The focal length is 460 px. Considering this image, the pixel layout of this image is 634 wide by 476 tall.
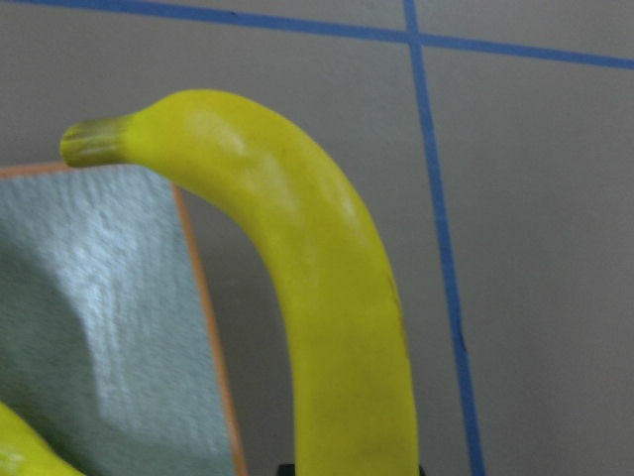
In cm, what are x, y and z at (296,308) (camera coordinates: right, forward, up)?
(-0.4, 9.9, -1.5)

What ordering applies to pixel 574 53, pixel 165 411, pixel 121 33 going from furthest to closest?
pixel 574 53 → pixel 121 33 → pixel 165 411

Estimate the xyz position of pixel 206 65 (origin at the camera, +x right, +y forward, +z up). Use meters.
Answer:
(-0.071, 0.297, 0.112)

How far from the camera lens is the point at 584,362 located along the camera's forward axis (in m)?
0.340

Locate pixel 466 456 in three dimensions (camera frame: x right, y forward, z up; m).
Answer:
(0.097, 0.300, -0.141)

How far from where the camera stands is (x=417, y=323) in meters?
0.307

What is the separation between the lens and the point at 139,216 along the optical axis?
0.216m

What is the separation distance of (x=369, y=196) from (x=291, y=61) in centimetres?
10.7

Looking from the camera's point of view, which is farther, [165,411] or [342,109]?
[342,109]

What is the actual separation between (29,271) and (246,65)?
0.182 m

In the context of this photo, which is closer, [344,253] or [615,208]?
[344,253]

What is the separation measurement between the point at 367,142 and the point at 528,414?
22.0cm

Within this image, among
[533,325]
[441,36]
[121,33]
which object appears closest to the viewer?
[121,33]

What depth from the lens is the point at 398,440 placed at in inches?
3.68

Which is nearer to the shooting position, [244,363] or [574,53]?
[244,363]

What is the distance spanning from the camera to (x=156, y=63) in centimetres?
28.7

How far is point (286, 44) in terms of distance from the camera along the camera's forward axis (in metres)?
0.316

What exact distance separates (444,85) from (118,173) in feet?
0.812

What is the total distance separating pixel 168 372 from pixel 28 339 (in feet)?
0.214

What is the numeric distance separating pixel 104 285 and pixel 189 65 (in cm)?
15.5

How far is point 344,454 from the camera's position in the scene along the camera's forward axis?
9.4 centimetres

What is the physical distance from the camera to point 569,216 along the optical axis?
36.0 cm

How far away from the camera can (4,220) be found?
0.203 meters
